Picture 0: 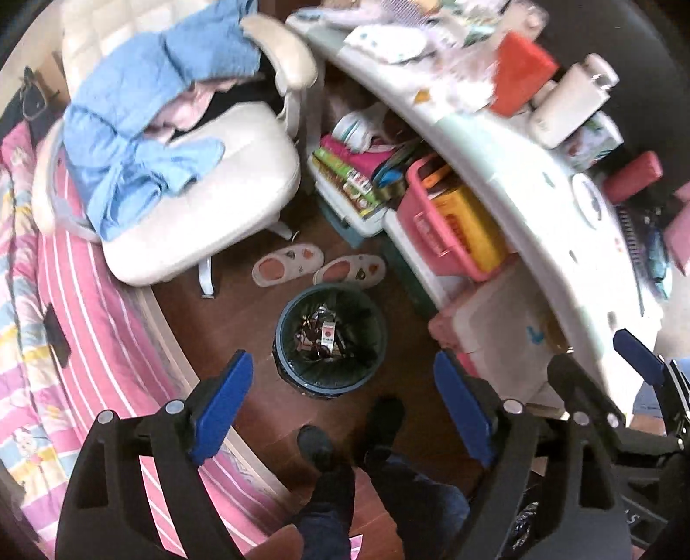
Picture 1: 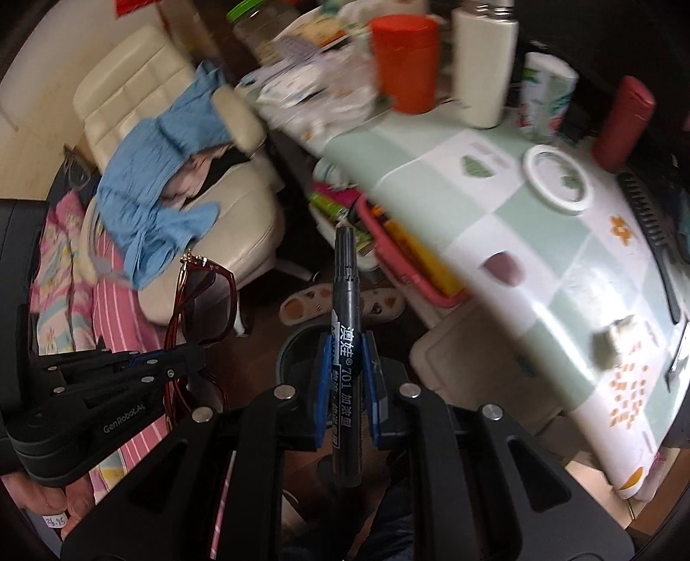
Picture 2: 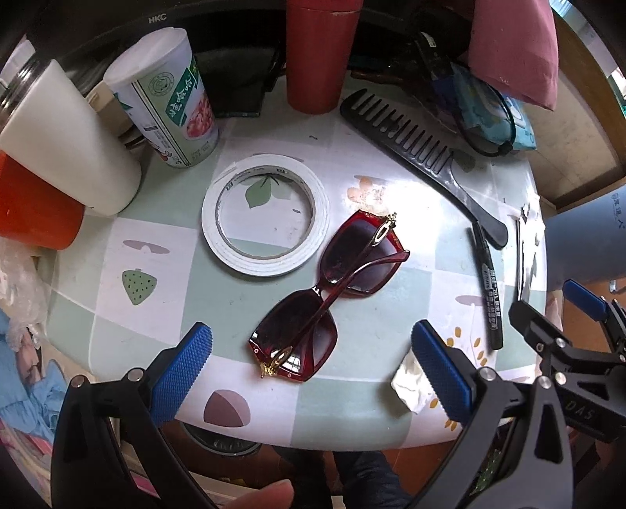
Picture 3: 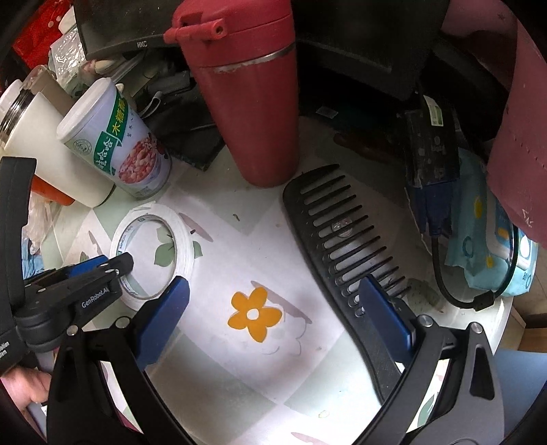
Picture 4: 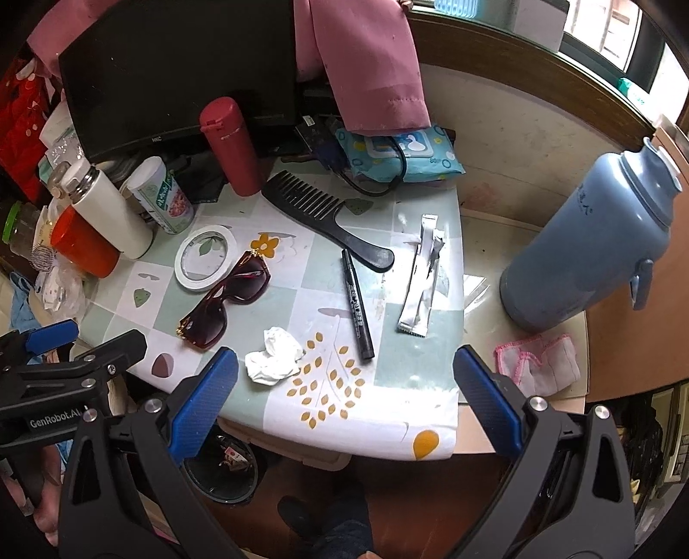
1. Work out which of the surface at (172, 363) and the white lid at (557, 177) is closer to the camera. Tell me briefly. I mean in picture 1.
It looks like the surface at (172, 363) is nearer.
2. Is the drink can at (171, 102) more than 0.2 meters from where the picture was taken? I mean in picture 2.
No
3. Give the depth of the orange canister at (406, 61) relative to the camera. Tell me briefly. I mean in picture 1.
About 0.229 meters.
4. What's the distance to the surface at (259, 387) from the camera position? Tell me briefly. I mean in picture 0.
Estimated at 0.853 meters.
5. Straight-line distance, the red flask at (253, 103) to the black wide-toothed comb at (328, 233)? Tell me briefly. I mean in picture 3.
roughly 0.109 meters
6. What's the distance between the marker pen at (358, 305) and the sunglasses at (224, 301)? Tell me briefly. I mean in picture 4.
My estimate is 0.169 meters.
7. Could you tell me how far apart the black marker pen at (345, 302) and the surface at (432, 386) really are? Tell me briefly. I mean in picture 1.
They're about 0.323 meters apart.
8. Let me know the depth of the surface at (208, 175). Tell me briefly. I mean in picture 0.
Approximately 0.489 meters.
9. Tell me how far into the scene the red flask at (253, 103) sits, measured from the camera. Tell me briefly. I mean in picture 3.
That's 0.094 meters.
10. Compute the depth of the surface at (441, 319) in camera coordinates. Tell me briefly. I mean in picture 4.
Roughly 0.289 meters.
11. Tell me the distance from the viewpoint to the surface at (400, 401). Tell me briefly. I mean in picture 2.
0.164 meters from the camera.
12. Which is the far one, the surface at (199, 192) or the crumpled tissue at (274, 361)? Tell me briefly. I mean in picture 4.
The farther one is the surface at (199, 192).
